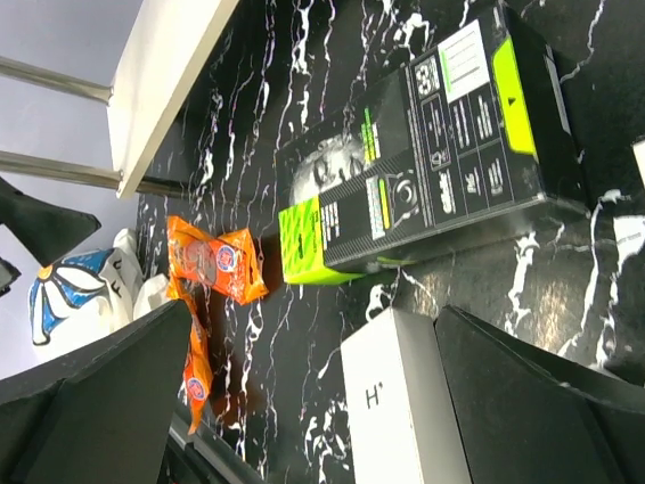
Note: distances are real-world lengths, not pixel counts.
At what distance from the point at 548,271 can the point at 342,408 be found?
0.596ft

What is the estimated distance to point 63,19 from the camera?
67.5cm

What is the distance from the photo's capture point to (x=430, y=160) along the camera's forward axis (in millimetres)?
227

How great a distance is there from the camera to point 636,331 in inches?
7.86

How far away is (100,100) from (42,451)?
2.258 feet

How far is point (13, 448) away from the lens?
0.061 meters

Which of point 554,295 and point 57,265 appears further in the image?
point 57,265

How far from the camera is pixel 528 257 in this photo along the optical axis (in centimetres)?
23.9

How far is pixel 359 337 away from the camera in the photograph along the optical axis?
28.0 cm

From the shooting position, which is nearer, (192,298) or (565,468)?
(565,468)

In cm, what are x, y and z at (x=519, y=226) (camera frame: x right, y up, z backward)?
(9.6, 0.8, -21.9)

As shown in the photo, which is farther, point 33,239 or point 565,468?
point 33,239

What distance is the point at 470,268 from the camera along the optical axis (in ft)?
0.870

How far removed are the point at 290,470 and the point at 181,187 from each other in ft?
1.251

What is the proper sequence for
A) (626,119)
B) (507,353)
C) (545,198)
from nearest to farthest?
(507,353), (545,198), (626,119)

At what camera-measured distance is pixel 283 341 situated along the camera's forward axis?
0.396 meters

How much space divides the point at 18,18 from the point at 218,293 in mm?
519

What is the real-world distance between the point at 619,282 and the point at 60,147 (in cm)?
74.4

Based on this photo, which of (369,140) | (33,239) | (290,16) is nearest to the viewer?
(369,140)

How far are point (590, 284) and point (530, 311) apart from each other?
0.108 feet

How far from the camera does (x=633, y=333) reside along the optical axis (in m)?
0.201

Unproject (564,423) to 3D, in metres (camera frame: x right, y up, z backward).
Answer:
(0.039, -0.029, -0.072)

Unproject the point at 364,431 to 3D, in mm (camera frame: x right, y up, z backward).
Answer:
(24, -108, -252)
